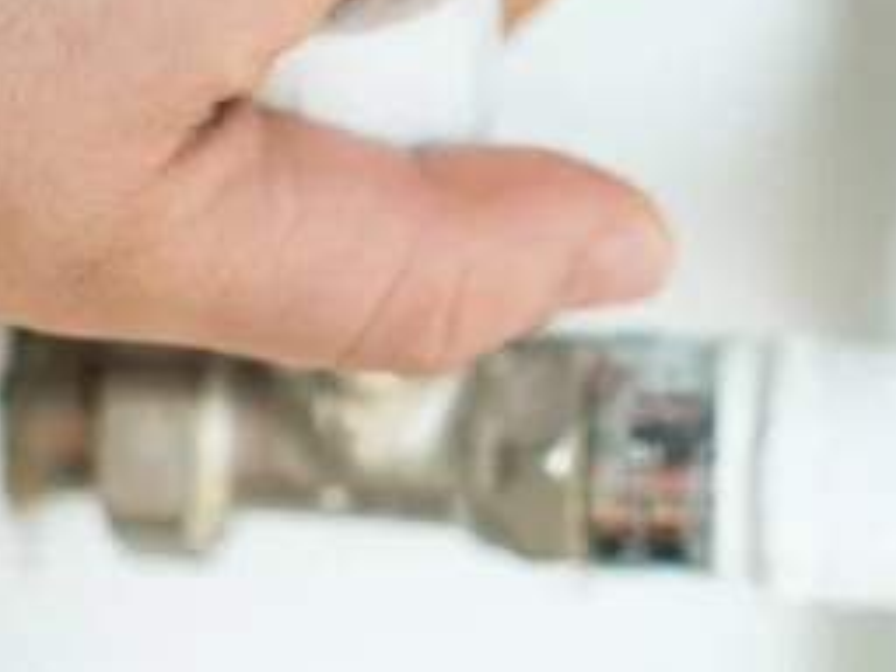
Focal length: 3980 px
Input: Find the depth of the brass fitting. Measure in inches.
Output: 18.6
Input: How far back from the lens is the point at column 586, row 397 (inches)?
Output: 18.4
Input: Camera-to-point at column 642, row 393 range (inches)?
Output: 18.4
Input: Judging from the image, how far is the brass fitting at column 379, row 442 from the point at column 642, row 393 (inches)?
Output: 1.2
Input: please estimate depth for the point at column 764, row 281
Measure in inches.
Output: 22.0
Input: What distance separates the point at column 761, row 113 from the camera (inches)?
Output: 21.7
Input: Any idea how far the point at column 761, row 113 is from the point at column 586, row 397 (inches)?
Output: 3.7
